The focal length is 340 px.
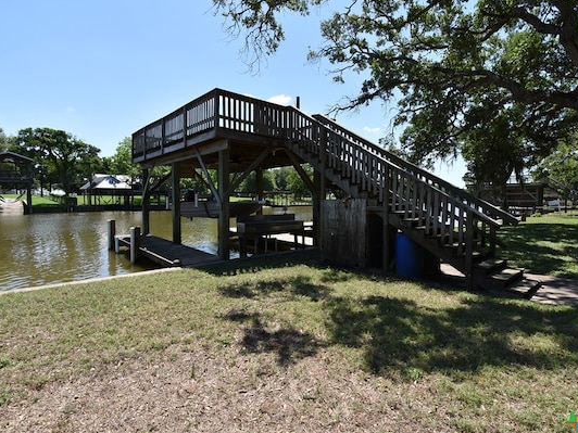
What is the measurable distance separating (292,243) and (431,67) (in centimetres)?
789

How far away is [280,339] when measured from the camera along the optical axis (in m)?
3.99

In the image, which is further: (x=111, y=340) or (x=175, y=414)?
(x=111, y=340)

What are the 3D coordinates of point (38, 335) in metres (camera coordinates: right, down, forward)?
(-2.98, 1.43, 4.28)

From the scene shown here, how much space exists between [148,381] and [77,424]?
2.02 feet

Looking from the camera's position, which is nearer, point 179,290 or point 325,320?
point 325,320

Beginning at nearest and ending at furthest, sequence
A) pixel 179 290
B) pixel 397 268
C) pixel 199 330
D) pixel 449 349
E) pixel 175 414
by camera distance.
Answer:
1. pixel 175 414
2. pixel 449 349
3. pixel 199 330
4. pixel 179 290
5. pixel 397 268

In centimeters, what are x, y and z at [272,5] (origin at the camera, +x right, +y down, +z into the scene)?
(-43, -558, 895)

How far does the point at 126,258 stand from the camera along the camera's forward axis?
1320 cm

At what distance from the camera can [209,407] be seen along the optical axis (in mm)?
2799

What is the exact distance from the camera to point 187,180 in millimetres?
68888

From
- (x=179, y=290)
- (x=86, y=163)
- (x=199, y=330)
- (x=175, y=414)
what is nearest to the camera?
(x=175, y=414)

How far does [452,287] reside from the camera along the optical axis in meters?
6.26

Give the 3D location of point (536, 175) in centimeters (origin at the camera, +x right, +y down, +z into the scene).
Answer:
(2648, -441, 3458)

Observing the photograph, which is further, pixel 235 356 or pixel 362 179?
pixel 362 179

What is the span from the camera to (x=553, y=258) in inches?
337

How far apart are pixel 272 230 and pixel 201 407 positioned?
8.89m

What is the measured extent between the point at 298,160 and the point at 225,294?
6.55 m

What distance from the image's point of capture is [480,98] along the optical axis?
1215 centimetres

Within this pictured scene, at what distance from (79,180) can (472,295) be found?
243 feet

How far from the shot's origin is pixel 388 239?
7423mm

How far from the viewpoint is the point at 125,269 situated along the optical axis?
1144 cm

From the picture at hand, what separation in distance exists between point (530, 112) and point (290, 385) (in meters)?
13.8
